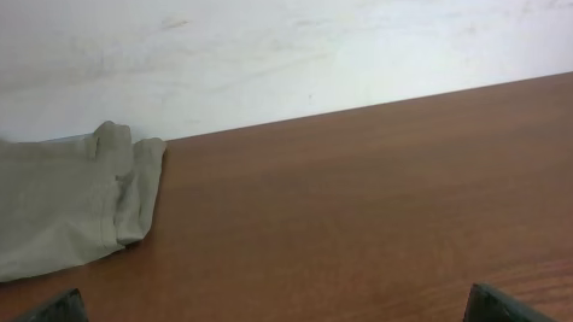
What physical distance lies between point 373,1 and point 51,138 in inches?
20.61

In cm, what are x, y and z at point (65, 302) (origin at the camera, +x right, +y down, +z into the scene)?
(-4.9, 3.1, 8.5)

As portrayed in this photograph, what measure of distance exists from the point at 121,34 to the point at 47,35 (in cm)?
9.5

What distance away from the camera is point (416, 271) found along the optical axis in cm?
32.8

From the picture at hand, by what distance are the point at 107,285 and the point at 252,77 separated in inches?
14.21

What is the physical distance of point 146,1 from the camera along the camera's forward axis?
0.52 metres

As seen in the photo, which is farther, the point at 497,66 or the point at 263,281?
the point at 497,66

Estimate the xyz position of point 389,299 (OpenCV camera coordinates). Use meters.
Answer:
(0.080, 0.109, 0.306)

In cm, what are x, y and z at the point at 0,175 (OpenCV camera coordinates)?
(-36.9, 1.9, 49.3)

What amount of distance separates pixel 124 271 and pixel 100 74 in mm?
319

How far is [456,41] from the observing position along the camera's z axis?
2.053 feet

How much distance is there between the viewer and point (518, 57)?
0.66 metres

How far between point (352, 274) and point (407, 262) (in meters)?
0.05

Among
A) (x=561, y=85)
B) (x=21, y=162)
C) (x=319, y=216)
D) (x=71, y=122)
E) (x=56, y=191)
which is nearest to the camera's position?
(x=319, y=216)

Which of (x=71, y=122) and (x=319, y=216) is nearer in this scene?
(x=319, y=216)

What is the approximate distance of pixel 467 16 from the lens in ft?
2.00

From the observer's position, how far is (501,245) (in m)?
0.34

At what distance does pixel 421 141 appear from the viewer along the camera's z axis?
1.733 feet

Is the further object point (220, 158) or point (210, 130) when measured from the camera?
point (210, 130)

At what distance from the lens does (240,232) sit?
1.312ft

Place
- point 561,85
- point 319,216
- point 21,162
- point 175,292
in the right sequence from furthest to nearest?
1. point 561,85
2. point 21,162
3. point 319,216
4. point 175,292

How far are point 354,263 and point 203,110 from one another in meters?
0.36

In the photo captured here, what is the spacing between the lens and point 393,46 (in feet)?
2.01
